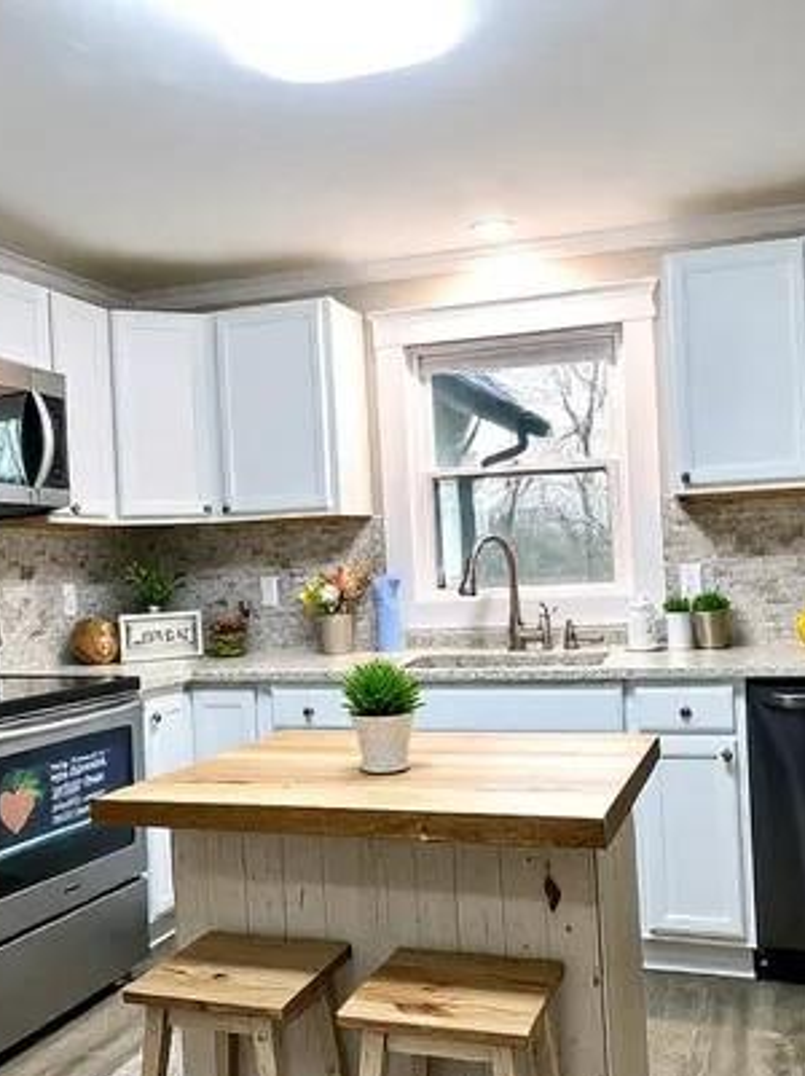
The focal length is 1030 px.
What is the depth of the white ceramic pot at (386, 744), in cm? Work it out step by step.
Opposite edges: (383, 715), (383, 775)
Real span ~ 10.9 cm
Span in the image = 775 - 715 = 60 px
Depth = focal length * real span / span in the image = 1030 * 10.9 / 60 = 187.1 cm
